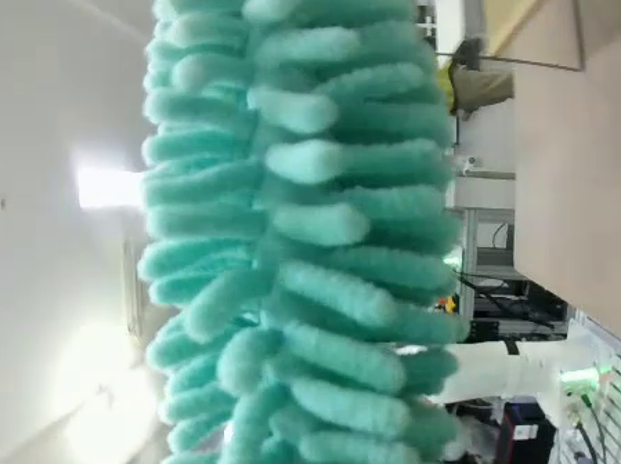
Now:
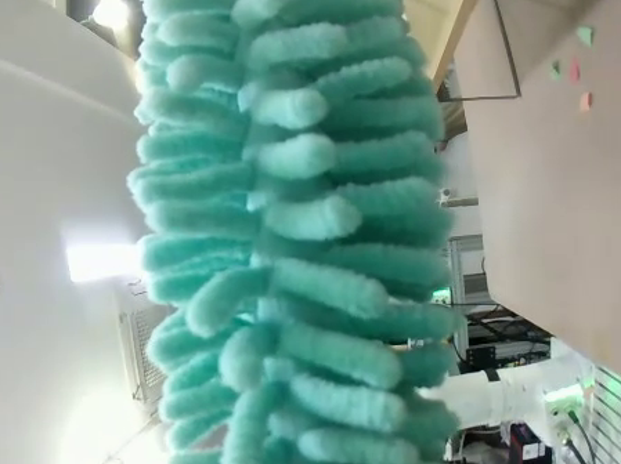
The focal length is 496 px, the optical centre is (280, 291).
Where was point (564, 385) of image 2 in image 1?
[581, 368]
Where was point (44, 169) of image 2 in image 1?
[64, 89]
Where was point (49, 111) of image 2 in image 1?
[74, 31]
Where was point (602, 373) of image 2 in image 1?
[620, 361]
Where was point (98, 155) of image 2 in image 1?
[119, 81]
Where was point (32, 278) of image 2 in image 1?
[40, 198]
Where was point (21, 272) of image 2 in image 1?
[29, 192]
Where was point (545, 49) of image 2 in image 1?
out of view
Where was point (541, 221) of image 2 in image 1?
[589, 198]
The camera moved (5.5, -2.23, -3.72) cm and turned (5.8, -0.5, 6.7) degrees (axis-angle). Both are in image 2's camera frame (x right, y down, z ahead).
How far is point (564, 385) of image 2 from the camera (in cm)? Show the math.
Same point in image 1: (581, 368)
Lens distortion: too large to triangulate
Depth by eye ≈ 85.1 cm
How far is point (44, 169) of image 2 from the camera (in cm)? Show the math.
Same point in image 1: (64, 89)
Lens distortion: too large to triangulate
Depth by eye ≈ 232.0 cm
